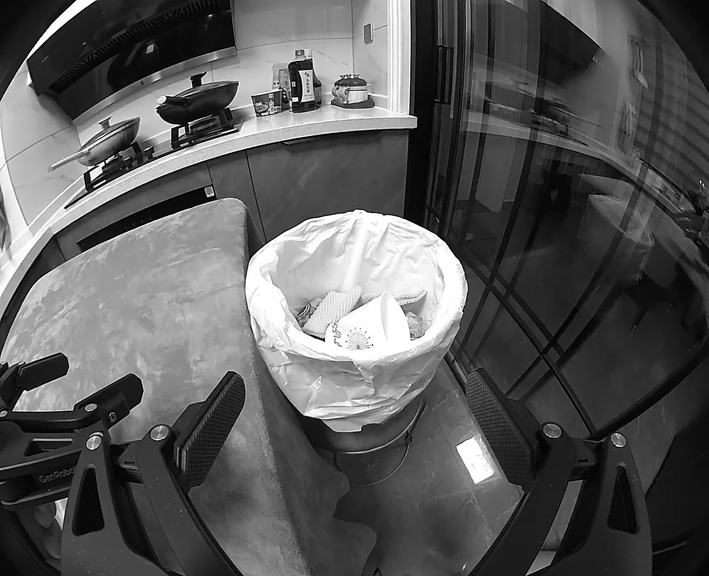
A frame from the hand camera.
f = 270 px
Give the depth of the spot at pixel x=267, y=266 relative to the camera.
0.299 m

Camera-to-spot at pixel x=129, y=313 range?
0.263 m

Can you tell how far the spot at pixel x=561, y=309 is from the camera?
0.463 m

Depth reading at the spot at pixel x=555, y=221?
0.431 m

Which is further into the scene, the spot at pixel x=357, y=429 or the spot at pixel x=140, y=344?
The spot at pixel x=357, y=429

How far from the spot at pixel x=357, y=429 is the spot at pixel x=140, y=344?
0.281 m

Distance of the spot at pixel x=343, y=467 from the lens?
0.778 m

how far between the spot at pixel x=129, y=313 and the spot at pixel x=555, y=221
0.731 m

